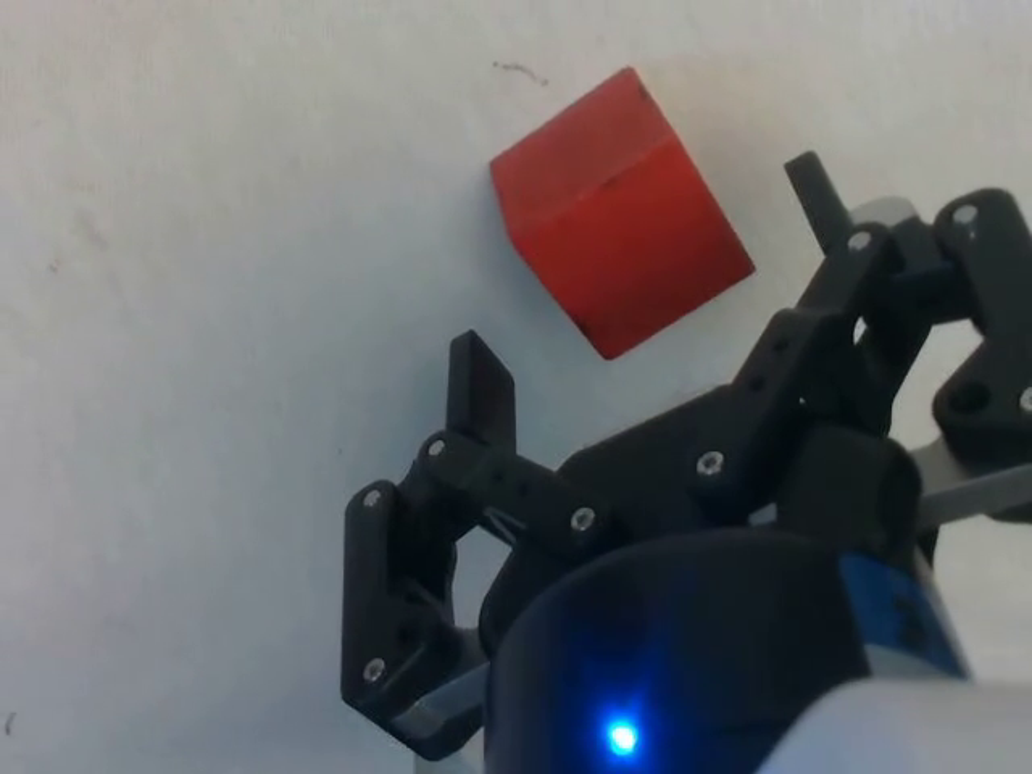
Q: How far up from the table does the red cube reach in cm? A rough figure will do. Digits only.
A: 5
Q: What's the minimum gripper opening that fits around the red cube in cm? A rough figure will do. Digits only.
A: 5
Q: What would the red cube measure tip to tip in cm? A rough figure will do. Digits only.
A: 7
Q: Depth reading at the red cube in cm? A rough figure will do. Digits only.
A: 24
